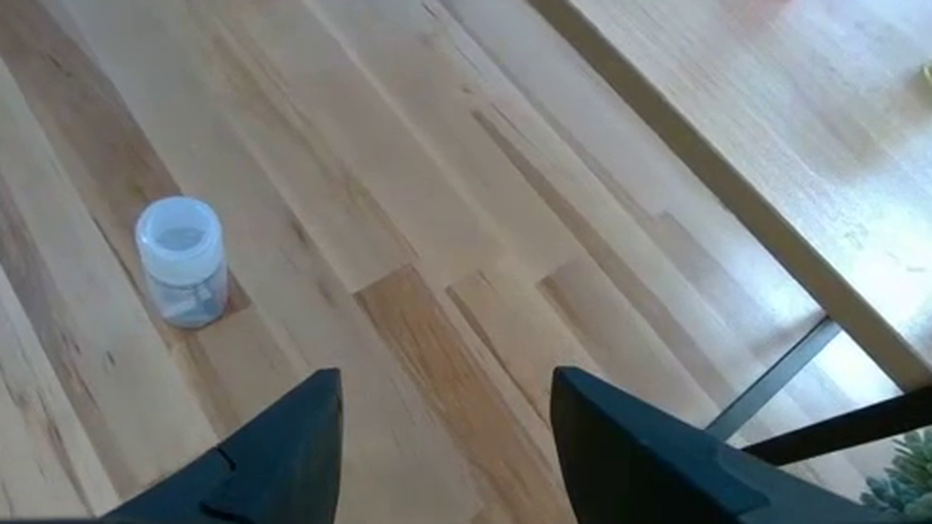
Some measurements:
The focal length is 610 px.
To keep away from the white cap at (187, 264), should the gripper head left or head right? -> right
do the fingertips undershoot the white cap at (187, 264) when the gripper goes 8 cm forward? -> yes
